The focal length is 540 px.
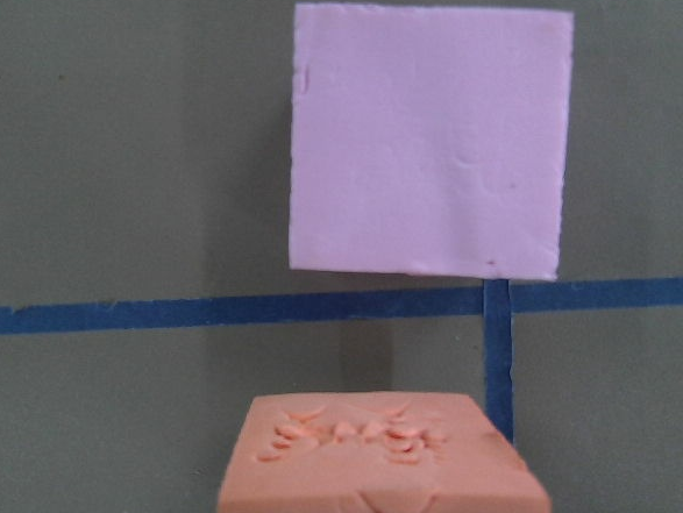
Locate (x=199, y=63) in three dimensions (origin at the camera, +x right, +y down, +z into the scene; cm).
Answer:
(-4.7, -6.4, 17.9)

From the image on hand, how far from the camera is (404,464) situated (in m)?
0.113

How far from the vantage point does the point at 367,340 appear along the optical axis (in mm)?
186

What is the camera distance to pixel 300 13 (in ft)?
0.395

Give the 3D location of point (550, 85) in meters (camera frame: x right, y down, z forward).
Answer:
(0.047, -0.038, 0.122)

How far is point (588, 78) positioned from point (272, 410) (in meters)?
0.146

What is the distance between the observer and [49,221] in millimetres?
182

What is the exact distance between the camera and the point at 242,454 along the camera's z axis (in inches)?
4.62

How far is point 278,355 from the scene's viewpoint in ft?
0.611

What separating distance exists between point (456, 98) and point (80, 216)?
131 mm

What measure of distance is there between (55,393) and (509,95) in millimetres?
174

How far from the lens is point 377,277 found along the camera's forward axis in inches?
7.26

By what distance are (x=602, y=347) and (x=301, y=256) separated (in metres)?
0.121

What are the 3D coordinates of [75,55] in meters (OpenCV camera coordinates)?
(-0.088, -0.067, 0.178)

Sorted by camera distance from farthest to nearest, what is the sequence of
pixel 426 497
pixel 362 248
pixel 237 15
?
pixel 237 15, pixel 362 248, pixel 426 497

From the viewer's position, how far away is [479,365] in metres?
0.187

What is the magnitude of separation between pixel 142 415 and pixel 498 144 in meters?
0.147

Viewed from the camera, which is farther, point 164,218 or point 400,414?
point 164,218

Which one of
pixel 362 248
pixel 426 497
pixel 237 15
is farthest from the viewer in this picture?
pixel 237 15

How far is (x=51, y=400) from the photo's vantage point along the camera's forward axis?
18.6cm

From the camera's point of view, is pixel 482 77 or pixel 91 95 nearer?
pixel 482 77

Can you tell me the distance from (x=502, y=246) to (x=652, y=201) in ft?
0.302

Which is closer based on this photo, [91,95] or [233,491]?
[233,491]
